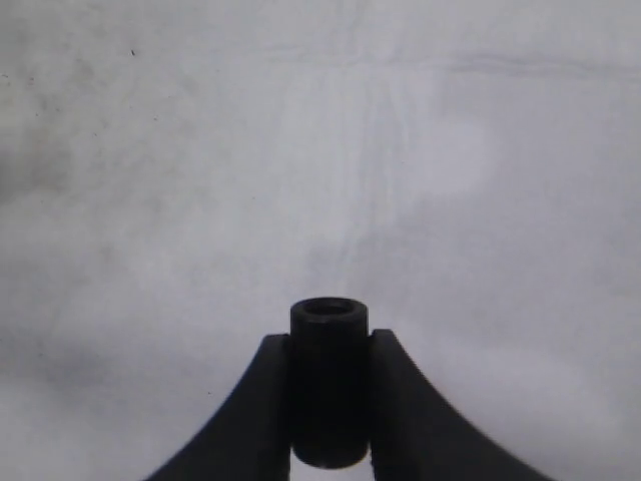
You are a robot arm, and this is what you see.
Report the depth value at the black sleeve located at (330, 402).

About 4 in.

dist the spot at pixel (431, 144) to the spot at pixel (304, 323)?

About 7 in.

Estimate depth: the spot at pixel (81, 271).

About 10 in.

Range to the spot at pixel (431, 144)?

About 10 in.

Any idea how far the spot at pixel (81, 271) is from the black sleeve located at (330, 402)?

About 8 in.

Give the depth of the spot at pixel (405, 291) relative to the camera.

About 10 in.

